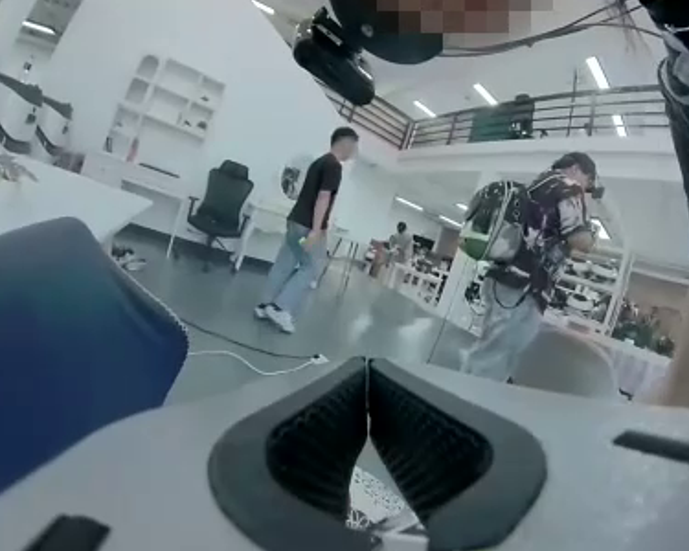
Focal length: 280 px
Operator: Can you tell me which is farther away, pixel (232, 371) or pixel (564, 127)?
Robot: pixel (564, 127)
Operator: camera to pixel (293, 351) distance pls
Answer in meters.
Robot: 1.75 m
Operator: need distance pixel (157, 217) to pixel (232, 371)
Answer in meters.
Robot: 2.35 m
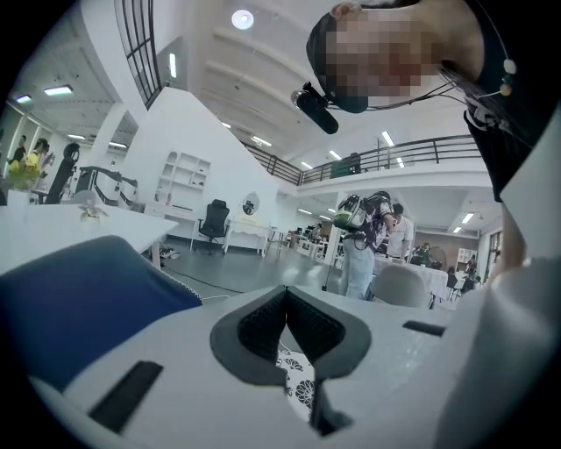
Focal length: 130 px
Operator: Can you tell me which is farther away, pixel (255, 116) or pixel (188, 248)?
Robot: pixel (255, 116)
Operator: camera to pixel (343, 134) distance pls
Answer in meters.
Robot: 4.51 m
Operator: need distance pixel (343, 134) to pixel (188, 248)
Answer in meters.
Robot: 6.38 m
